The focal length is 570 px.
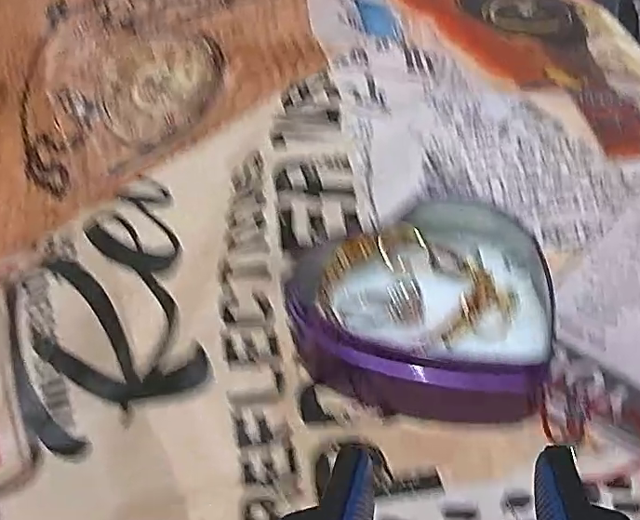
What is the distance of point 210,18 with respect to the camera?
54.5cm

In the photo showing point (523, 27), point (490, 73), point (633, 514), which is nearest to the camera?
point (633, 514)

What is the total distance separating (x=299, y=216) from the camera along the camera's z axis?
0.910 feet

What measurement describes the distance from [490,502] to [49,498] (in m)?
0.166

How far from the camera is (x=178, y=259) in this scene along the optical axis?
296mm

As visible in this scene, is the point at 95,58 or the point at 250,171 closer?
the point at 250,171

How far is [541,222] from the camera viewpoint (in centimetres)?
27.2

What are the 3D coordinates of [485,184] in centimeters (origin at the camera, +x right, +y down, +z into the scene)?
(8.7, -4.1, 29.5)

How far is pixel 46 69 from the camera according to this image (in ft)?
1.622

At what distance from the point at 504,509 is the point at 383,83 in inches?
13.02

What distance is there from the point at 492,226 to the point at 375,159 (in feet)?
0.309

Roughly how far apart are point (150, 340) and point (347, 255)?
10.3 cm

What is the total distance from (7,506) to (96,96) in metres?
0.412

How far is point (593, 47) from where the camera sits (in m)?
0.579

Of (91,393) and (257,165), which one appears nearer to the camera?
(91,393)

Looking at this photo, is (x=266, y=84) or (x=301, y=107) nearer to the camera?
(x=301, y=107)

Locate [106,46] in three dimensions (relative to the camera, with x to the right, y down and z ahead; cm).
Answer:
(-22.2, -21.2, 51.7)

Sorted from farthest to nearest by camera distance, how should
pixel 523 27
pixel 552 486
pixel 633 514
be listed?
pixel 523 27
pixel 633 514
pixel 552 486

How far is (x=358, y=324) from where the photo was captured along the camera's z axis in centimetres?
20.1

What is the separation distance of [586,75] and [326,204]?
42.0 cm

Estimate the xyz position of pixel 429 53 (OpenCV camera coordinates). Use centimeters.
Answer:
(8.6, -17.8, 46.1)

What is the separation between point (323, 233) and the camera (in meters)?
0.277

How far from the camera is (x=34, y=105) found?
497 mm
